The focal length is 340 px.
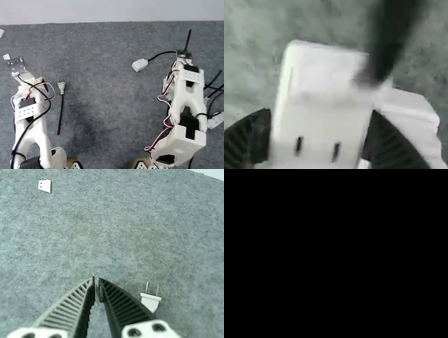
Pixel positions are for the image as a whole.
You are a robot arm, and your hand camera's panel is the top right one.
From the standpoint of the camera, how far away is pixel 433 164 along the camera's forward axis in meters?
0.108

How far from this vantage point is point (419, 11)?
14.4 centimetres

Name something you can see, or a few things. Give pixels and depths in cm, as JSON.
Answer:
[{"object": "white block", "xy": [320, 138], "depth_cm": 11.2}]

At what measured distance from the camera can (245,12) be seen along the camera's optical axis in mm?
136

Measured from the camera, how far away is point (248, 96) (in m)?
0.150

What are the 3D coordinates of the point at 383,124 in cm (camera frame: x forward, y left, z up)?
(11.9, -1.6, -1.4)

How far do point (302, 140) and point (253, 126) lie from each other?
1.7 cm

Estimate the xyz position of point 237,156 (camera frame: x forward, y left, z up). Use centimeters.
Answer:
(10.1, 3.0, -2.2)

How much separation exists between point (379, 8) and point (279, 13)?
0.042m

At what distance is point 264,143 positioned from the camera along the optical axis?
0.114 m

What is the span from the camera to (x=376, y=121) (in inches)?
4.79

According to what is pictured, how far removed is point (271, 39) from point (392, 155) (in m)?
0.070

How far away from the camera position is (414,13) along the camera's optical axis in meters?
0.144

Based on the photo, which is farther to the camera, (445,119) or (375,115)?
(445,119)

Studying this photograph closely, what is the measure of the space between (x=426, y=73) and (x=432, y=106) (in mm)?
16

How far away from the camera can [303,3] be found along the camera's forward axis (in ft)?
0.450

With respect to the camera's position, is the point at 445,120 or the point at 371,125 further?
the point at 445,120
